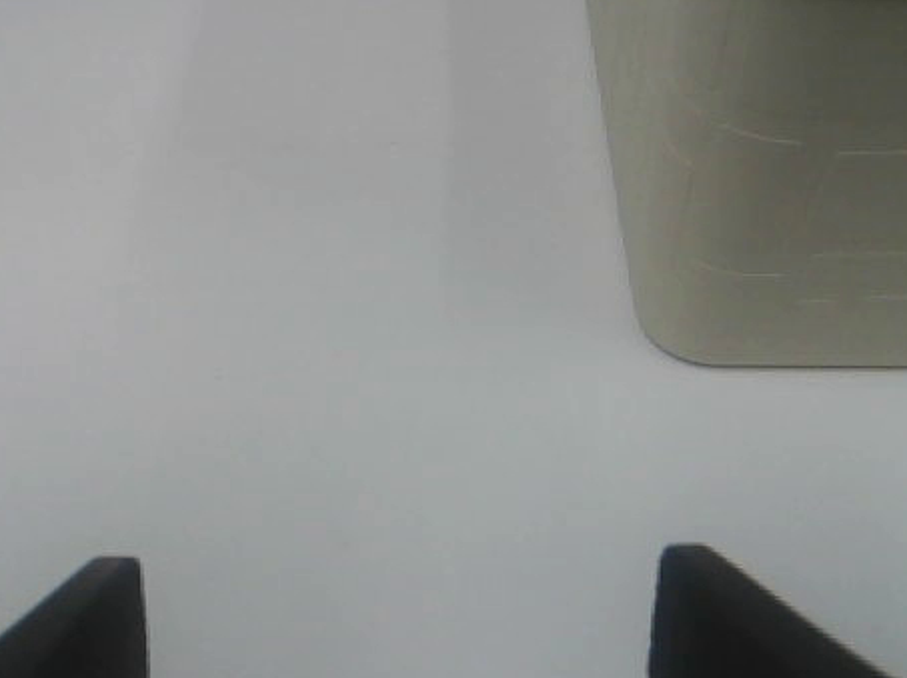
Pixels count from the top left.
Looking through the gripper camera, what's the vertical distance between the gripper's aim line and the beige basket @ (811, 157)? Up: 18 millimetres.
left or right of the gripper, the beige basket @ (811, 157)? Right.
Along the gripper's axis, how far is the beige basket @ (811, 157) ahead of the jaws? ~228 millimetres.
